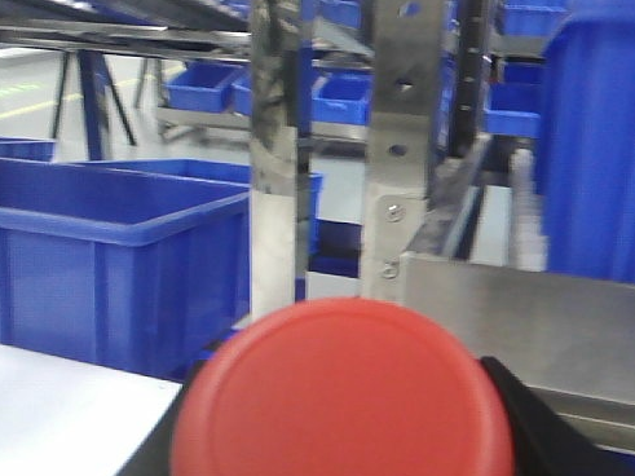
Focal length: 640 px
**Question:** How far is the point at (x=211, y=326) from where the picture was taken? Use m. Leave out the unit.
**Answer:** 0.748

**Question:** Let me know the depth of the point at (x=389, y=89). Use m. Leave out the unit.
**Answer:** 0.468

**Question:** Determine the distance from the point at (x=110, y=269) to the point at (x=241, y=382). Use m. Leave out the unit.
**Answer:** 0.527

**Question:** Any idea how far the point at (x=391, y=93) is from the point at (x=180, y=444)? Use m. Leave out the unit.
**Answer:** 0.420

